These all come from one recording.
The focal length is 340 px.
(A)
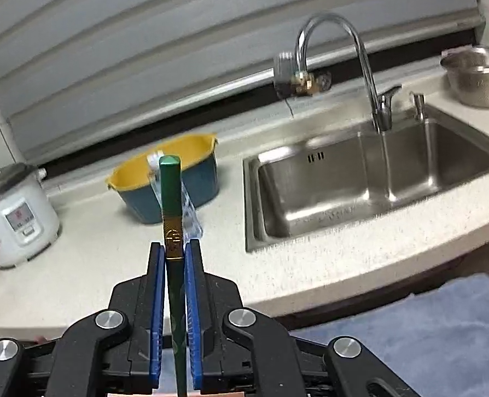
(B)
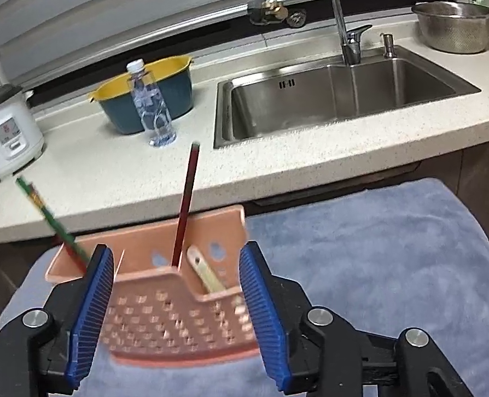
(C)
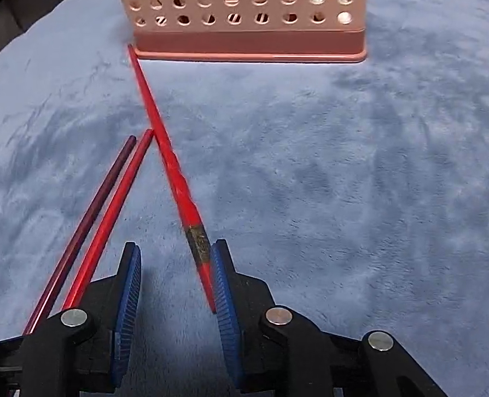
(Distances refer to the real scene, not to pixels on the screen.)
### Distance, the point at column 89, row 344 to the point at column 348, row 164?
About 13.6 cm.

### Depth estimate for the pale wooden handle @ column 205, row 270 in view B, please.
About 31.4 cm.

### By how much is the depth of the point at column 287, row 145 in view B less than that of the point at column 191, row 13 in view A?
26.5 cm.

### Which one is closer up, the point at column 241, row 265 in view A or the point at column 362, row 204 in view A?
The point at column 241, row 265 in view A.

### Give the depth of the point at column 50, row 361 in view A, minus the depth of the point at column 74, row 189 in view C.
-10.7 cm.

